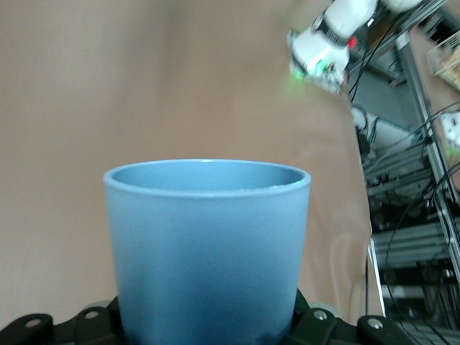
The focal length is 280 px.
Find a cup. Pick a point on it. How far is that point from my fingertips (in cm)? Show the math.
Where the fingertips would meet: at (214, 280), depth ≈ 16.4 cm
Cup: at (208, 231), depth ≈ 7.6 cm
Ahead = object depth - fingertip depth = 7.6 - 16.4 = -8.8 cm
Right of the fingertips ≈ 0.4 cm
Down from the fingertips ≈ -4.7 cm
Straight-line distance = √(ahead² + right² + down²) = √((-8.8)² + 0.4² + (-4.7)²) = 10.0 cm
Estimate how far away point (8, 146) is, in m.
0.47
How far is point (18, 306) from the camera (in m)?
0.41
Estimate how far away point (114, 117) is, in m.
0.58
